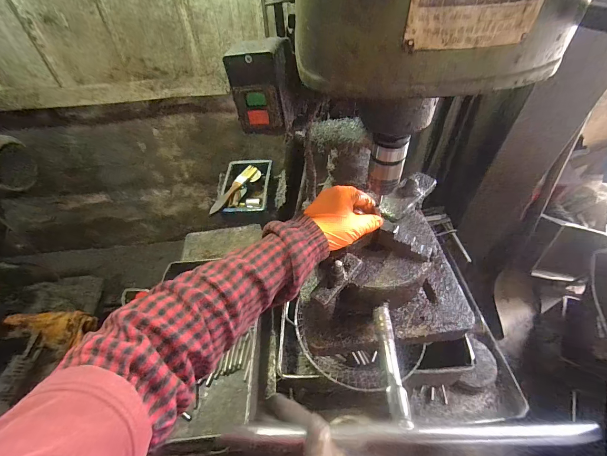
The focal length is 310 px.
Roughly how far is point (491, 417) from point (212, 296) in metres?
0.946

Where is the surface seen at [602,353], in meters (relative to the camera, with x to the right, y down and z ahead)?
(1.065, 0.446, 1.100)

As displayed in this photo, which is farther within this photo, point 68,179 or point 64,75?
point 68,179

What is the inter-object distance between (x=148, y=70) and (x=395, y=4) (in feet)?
3.836

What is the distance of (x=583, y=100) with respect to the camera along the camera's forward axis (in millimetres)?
841

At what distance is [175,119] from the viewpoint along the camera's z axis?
1.292 meters

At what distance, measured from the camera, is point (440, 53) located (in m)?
0.211

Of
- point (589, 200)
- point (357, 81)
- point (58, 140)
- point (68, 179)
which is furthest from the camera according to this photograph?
point (589, 200)

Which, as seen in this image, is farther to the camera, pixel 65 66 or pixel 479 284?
pixel 479 284

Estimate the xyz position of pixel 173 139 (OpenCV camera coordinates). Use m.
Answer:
(-0.574, -0.392, 1.365)

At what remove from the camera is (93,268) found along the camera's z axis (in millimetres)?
1868

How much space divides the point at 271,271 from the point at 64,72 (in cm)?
122.3

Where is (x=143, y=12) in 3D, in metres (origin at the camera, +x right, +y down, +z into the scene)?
(-0.503, -0.673, 0.969)

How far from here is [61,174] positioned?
4.625 ft

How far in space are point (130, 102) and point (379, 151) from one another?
116.7cm

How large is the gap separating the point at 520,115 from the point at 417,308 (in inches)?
27.93

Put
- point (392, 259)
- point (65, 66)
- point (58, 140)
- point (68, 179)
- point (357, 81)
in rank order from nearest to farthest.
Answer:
1. point (357, 81)
2. point (392, 259)
3. point (65, 66)
4. point (58, 140)
5. point (68, 179)

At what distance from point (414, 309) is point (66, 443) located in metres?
0.453

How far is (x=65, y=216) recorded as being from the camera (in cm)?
156.4

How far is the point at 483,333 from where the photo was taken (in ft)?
3.203

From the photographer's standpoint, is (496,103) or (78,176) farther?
(78,176)

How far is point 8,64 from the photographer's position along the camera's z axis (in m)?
1.042

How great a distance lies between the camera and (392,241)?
48.8 centimetres
